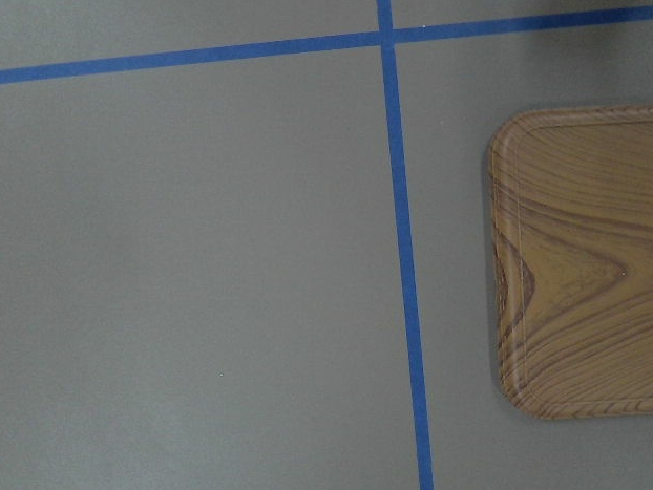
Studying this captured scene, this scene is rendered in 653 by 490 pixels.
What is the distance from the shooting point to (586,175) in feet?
1.093

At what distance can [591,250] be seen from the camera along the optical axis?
0.335 meters

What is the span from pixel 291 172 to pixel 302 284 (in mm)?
82

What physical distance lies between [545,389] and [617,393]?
0.167 ft

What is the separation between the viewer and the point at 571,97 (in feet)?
1.133

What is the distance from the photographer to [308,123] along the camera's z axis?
0.348 metres

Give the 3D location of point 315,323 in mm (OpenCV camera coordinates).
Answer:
(-8, 57, 355)

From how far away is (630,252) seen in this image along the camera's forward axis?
0.335 metres

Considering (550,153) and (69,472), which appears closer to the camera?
(550,153)

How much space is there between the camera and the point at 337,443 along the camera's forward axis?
0.359 metres

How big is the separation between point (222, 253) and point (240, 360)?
3.14 inches

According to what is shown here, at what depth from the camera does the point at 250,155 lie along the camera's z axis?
350mm

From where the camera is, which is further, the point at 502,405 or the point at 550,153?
the point at 502,405

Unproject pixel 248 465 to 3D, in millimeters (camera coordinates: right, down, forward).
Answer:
(-58, 163, 360)

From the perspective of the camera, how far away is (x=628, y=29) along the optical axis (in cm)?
34.3

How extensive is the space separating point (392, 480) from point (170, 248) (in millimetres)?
235

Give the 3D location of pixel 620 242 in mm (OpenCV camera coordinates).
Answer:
(202, -1, 335)

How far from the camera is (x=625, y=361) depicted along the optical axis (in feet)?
1.111

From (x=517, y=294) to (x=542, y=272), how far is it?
23mm

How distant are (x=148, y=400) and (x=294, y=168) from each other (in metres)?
0.201
